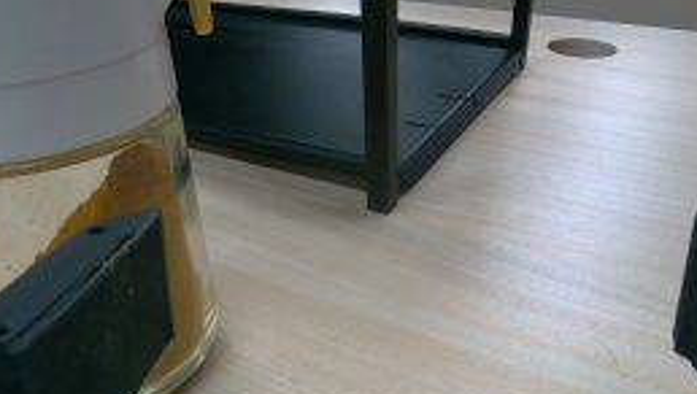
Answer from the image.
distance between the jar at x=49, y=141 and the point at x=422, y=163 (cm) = 22
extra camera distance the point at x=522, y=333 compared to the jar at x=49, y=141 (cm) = 8
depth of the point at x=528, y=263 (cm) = 26
